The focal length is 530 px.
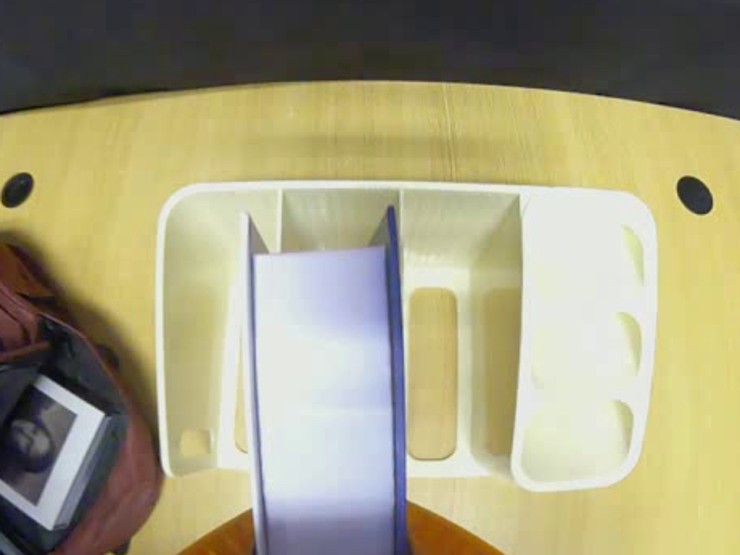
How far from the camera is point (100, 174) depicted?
573 mm

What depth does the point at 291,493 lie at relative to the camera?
0.353 ft

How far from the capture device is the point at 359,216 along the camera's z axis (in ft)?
1.275

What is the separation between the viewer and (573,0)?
336 mm

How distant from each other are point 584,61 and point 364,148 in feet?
0.881

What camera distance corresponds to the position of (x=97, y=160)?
580 mm

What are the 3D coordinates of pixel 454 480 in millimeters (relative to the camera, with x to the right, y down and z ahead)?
(83, 213, 450)

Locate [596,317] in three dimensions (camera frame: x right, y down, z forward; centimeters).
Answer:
(16.2, 3.1, 34.6)

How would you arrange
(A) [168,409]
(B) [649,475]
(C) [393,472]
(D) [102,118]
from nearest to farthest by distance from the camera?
(C) [393,472]
(A) [168,409]
(B) [649,475]
(D) [102,118]

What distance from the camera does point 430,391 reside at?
0.482 metres

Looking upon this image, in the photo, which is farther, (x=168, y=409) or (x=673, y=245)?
(x=673, y=245)

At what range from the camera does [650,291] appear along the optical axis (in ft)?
1.100

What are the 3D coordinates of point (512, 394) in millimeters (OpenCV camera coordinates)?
(103, 94, 354)

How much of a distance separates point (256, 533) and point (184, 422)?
30.1 cm

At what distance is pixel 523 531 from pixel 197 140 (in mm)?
607

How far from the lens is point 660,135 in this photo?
57.3 cm

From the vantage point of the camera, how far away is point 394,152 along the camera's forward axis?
22.46 inches

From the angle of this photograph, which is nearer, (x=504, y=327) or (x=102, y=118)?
(x=504, y=327)

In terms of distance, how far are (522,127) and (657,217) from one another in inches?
7.84

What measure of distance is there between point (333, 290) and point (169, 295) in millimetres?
273

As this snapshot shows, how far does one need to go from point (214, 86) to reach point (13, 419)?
49.6 cm

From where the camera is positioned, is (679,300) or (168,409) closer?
(168,409)

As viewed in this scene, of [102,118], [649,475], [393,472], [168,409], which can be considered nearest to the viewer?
[393,472]
